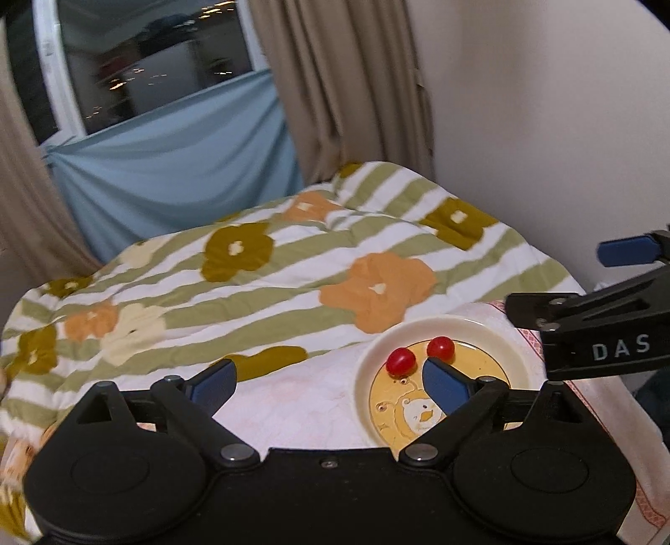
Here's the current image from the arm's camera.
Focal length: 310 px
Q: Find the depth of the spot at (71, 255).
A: approx. 109.6 centimetres
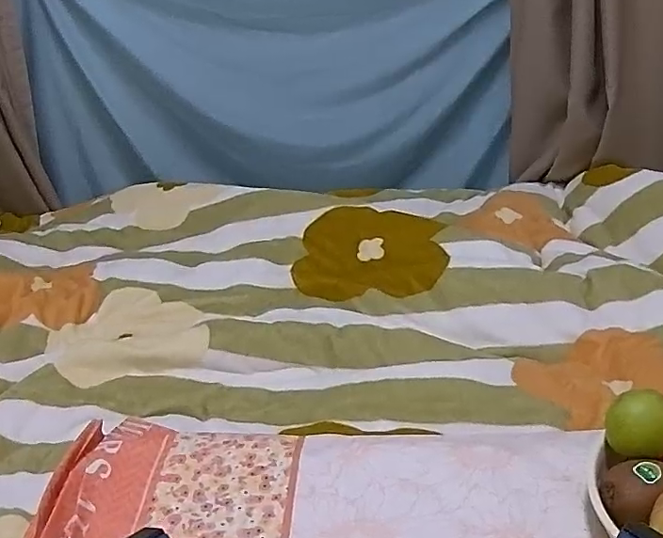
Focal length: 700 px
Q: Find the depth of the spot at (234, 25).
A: approx. 157.5 centimetres
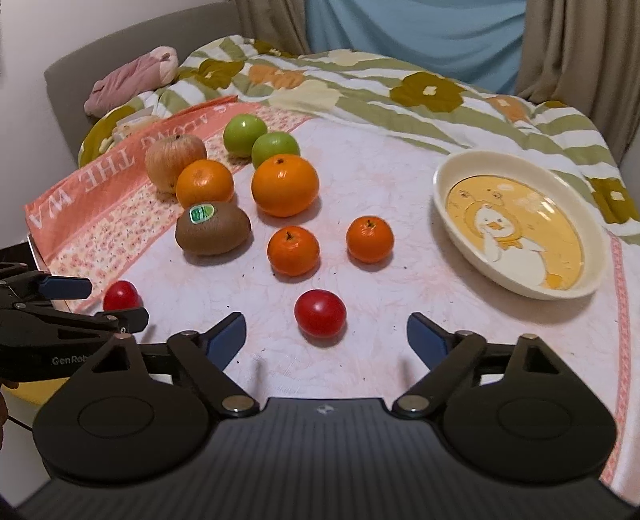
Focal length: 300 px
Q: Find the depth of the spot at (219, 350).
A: approx. 10.5 centimetres
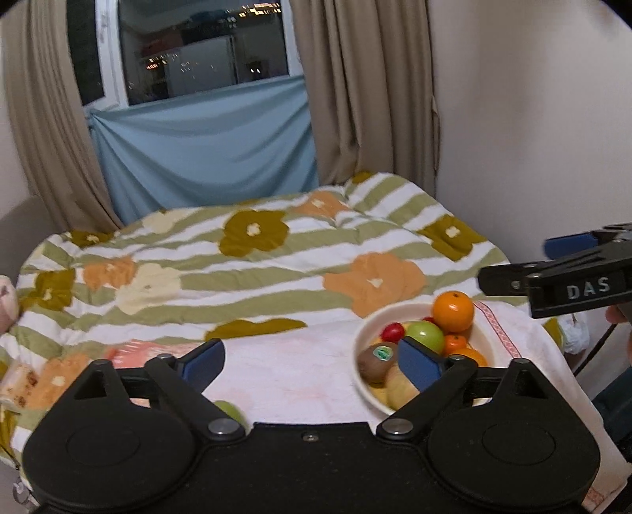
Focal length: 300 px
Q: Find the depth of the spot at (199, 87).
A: approx. 118.2 centimetres
